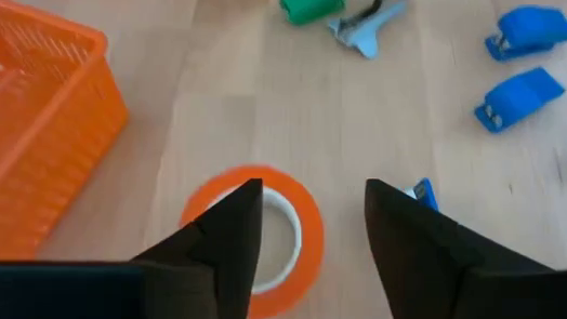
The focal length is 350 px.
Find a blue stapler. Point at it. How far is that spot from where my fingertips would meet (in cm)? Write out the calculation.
Where the fingertips would meet: at (312, 194), depth ≈ 11.0 cm
Blue stapler: at (523, 93), depth ≈ 16.3 cm
Forward = object depth - fingertip depth = 16.3 - 11.0 = 5.3 cm
Right of the fingertips ≈ 10.4 cm
Down from the fingertips ≈ -3.8 cm
Distance = sqrt(forward^2 + right^2 + down^2) = sqrt(5.3^2 + 10.4^2 + (-3.8)^2) = 12.3 cm
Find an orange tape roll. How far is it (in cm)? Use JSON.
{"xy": [278, 293], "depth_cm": 13.2}
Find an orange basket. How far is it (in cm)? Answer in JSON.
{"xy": [18, 55], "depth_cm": 20.2}
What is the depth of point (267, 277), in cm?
15.7
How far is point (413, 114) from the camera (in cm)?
18.6
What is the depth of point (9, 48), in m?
0.199
